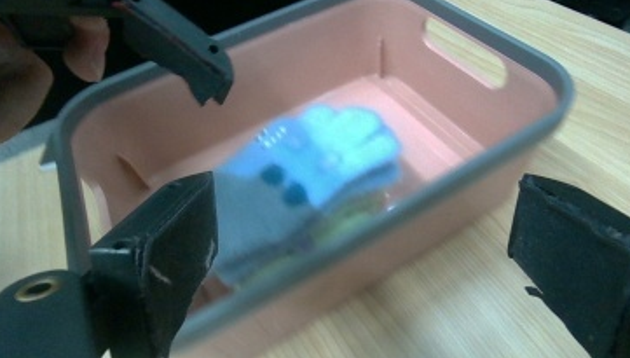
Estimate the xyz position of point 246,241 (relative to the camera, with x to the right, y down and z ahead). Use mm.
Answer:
(-33, 31, 186)

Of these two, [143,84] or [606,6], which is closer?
[143,84]

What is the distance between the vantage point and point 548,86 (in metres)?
0.210

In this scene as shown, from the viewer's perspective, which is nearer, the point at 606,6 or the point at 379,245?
the point at 379,245

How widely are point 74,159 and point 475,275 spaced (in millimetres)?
253

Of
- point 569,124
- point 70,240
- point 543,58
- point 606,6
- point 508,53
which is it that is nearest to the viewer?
point 70,240

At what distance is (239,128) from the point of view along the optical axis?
1.075 ft

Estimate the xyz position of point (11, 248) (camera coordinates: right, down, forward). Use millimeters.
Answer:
(-232, 53, 295)

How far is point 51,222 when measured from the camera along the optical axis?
0.305m

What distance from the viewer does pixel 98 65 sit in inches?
5.24

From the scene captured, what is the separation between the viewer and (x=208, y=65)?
0.413ft

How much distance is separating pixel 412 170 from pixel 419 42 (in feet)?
0.340

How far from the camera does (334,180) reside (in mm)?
201

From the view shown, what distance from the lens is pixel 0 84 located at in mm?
134

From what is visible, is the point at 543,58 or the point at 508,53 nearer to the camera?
the point at 543,58

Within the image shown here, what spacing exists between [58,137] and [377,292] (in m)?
0.214

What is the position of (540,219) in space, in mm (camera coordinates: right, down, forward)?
(49, 9, 80)

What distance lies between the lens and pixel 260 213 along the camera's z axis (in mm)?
195

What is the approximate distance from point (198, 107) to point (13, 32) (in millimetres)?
177

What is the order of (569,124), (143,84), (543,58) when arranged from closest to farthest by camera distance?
(543,58) < (143,84) < (569,124)

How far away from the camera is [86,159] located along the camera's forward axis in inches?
9.76

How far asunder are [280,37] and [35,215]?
24.5 cm
